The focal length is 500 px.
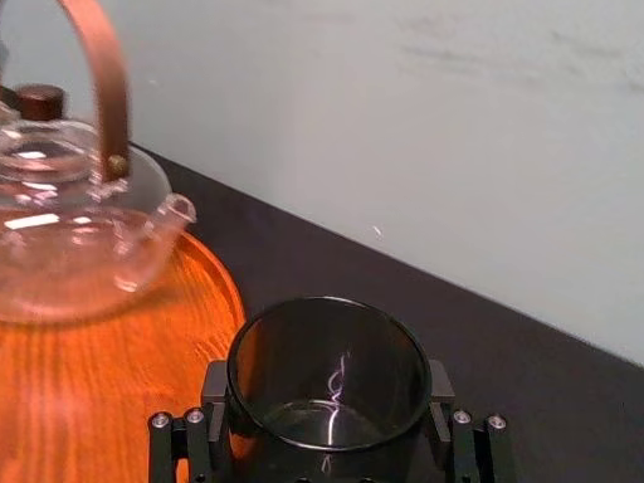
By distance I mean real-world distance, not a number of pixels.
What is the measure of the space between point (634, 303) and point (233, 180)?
0.358 meters

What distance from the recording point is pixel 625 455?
26.4cm

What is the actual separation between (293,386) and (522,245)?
0.751 feet

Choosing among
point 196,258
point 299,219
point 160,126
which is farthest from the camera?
point 160,126

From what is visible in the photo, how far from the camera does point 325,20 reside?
1.272ft

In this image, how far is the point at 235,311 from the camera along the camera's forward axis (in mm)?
302

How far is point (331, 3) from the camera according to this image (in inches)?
14.96

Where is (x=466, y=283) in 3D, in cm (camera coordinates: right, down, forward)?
(11.3, 3.3, 39.4)

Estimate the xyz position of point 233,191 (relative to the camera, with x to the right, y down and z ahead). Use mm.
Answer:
(-88, -49, 489)

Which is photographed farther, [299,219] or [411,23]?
[299,219]

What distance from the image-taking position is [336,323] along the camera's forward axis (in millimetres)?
197

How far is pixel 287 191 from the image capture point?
46.6 centimetres

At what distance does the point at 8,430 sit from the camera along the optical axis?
222 millimetres

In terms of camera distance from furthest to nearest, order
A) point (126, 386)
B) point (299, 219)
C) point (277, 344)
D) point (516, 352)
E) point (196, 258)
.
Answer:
1. point (299, 219)
2. point (196, 258)
3. point (516, 352)
4. point (126, 386)
5. point (277, 344)

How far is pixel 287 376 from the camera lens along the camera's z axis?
7.87 inches

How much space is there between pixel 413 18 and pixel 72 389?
319 millimetres

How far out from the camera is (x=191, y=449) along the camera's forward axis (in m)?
0.147

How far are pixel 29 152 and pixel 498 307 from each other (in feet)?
1.065

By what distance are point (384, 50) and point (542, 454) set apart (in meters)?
0.284

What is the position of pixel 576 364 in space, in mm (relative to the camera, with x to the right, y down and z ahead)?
(164, 79, 325)

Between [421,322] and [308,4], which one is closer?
[421,322]

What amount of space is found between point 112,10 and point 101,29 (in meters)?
0.350

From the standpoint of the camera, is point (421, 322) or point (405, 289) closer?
point (421, 322)
